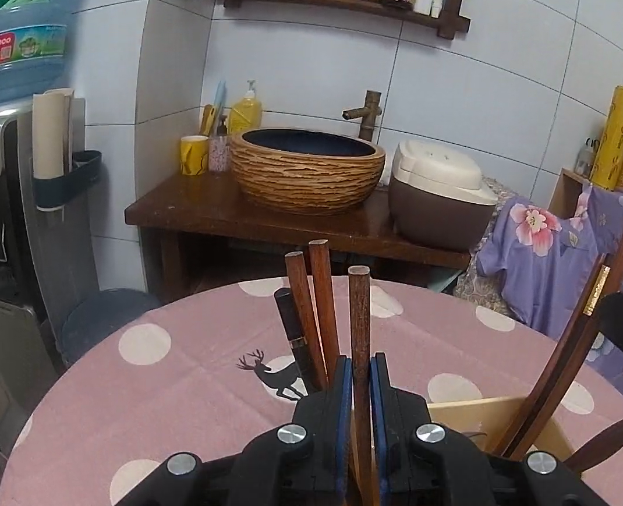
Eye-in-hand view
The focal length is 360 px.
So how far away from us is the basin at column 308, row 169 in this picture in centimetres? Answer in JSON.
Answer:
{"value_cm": 71.1}
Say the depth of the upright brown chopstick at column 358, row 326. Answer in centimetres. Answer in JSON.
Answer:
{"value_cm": 12.3}
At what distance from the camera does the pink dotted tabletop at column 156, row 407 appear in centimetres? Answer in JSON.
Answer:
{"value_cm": 31.6}
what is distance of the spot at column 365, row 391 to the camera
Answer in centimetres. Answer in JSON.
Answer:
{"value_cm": 11.5}
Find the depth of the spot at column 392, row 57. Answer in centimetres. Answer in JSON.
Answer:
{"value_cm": 96.4}
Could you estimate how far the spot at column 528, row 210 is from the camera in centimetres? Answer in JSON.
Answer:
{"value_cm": 72.6}
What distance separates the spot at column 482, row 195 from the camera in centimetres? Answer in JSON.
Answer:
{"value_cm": 65.9}
